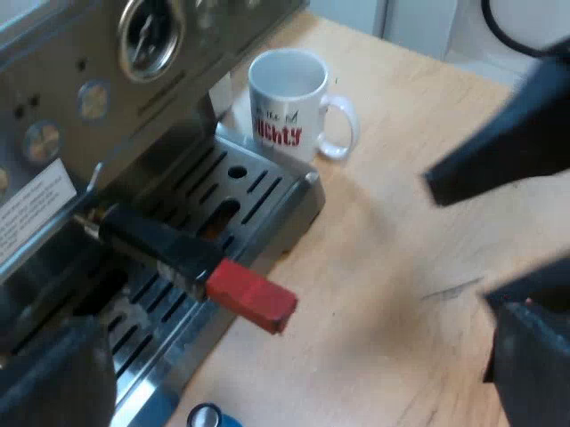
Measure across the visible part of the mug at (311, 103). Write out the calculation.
Physical size: about 9.9 cm
Edge pixels: (251, 108), (349, 101)
Size in pixels = sqrt((349 - 251)^2 + (108 - 101)^2) = 98 px
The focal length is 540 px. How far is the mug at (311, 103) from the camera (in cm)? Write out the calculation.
Distance = focal length * physical size / size in pixels = 540 * 9.9 / 98 = 54.6 cm
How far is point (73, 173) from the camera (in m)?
0.256
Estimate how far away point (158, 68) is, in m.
0.279
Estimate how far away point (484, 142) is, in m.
0.238
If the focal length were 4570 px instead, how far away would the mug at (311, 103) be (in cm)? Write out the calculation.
Distance = focal length * physical size / size in pixels = 4570 * 9.9 / 98 = 461.7 cm
